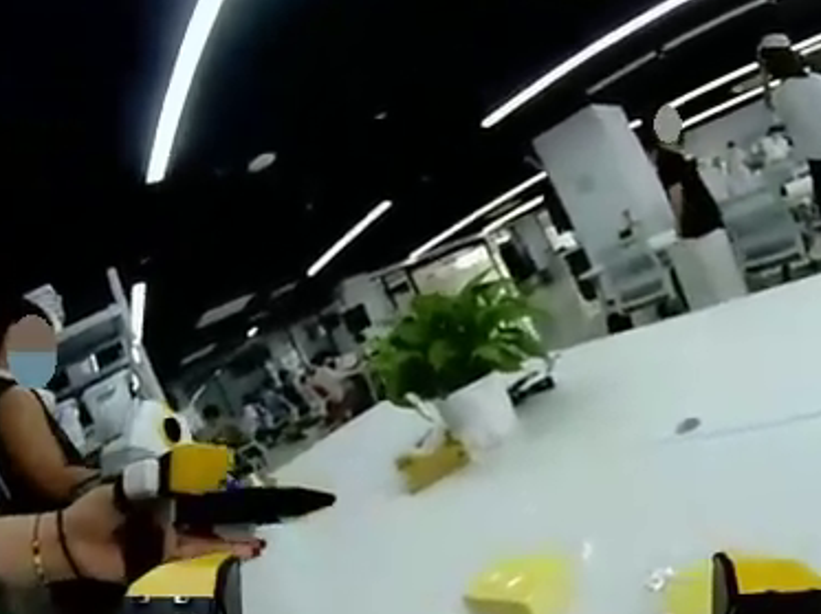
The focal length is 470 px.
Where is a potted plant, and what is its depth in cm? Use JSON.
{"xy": [445, 353], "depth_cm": 81.3}
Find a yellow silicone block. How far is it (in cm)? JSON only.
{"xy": [520, 597], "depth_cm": 36.6}
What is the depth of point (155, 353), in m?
4.954
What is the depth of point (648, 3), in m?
2.895
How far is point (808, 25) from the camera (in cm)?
357.1
